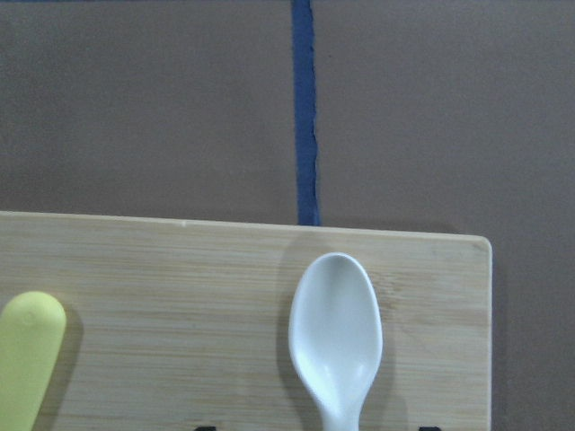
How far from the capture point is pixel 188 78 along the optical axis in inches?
7.07

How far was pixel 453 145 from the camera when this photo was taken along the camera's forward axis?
18.0cm

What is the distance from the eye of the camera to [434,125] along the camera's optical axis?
181 mm

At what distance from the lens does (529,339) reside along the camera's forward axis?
17.4cm

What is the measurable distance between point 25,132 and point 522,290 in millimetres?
220

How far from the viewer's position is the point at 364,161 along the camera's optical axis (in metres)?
0.179

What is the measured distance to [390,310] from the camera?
0.525 feet

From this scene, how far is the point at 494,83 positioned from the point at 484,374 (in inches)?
4.82

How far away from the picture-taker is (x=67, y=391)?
0.153 meters

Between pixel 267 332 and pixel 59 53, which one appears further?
pixel 59 53

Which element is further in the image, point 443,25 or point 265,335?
point 443,25

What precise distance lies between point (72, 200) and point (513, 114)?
0.192 m

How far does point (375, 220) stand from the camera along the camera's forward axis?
0.177 meters

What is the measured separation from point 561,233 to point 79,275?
0.197 metres

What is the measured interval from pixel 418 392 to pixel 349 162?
0.311 feet

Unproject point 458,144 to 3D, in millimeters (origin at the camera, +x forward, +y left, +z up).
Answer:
(181, -74, 32)

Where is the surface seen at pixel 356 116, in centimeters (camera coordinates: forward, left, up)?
(18.0, -2.9, 4.4)

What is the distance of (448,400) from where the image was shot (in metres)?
0.158

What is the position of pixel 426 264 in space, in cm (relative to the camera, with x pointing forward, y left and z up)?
(16.2, -5.4, -1.8)

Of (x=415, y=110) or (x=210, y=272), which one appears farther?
(x=415, y=110)

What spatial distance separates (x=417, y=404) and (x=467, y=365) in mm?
24
